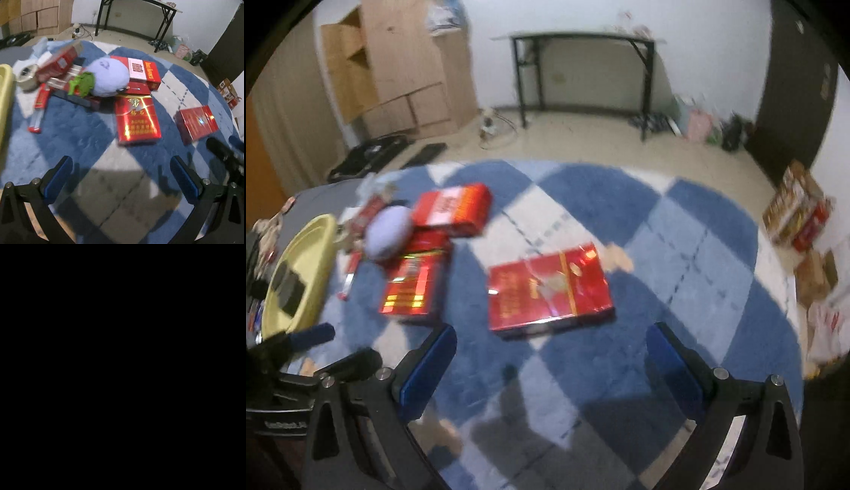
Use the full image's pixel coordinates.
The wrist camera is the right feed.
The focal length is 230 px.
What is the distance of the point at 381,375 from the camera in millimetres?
64

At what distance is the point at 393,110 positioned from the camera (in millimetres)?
1511

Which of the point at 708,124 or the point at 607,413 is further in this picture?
the point at 708,124

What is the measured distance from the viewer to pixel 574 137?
1490mm

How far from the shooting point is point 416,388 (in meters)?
0.07

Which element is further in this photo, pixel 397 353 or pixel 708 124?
pixel 708 124

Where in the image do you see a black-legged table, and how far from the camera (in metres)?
(648, 91), 1.142 metres

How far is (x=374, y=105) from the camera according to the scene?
1.49m

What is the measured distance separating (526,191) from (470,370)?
24.6cm

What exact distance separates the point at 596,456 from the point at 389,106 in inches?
95.30

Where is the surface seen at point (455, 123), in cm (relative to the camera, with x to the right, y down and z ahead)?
(-72.2, -108.0, 166.2)

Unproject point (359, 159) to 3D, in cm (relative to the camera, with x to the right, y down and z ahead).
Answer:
(-151.0, -78.1, 141.6)

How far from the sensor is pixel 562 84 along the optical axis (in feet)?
5.36

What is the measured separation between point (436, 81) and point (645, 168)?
1.65 m

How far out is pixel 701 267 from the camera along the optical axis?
208 mm

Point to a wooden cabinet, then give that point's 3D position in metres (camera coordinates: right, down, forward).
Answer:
[397, 76], at (-1.202, -1.470, 1.261)

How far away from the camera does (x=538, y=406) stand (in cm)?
15.7

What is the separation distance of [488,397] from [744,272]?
0.28m

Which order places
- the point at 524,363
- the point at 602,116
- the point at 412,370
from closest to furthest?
1. the point at 412,370
2. the point at 524,363
3. the point at 602,116
